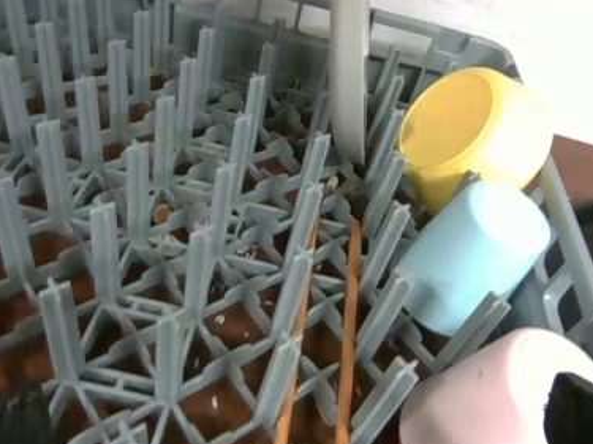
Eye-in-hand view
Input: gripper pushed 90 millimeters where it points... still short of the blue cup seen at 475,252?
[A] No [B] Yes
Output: B
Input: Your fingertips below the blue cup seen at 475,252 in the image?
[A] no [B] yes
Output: B
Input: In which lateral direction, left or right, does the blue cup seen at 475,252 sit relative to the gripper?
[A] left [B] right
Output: B
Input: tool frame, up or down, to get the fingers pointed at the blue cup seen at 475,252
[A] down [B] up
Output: A
